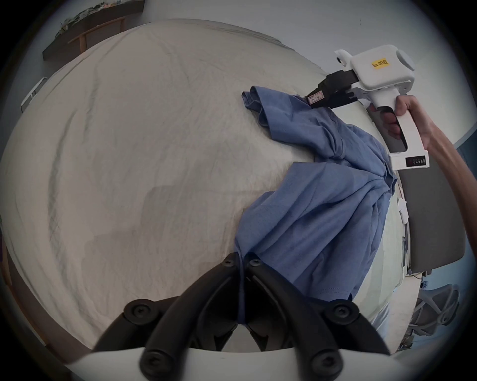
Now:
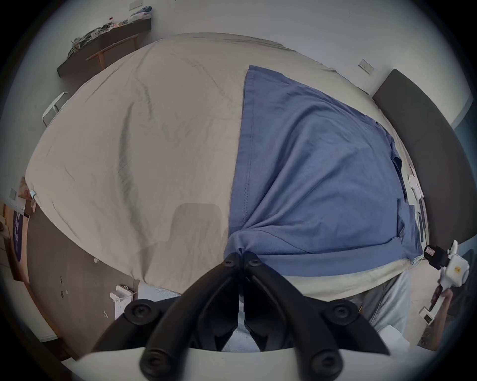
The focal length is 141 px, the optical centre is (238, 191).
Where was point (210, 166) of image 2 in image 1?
[163, 255]
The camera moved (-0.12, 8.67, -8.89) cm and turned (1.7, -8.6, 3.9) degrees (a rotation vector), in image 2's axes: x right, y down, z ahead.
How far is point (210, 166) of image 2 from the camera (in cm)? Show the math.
Same point in image 1: (163, 255)
Lens distortion: too large to triangulate
Estimated depth ≈ 18.2 cm
